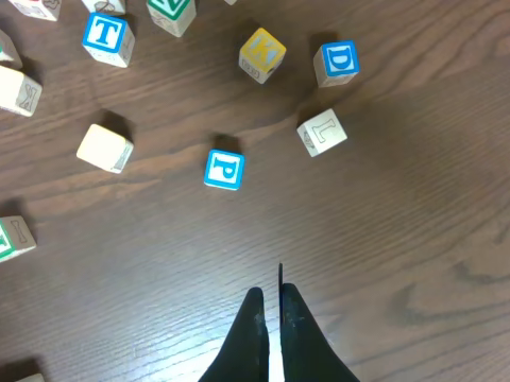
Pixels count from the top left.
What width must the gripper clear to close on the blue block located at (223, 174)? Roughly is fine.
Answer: approx. 0.03 meters
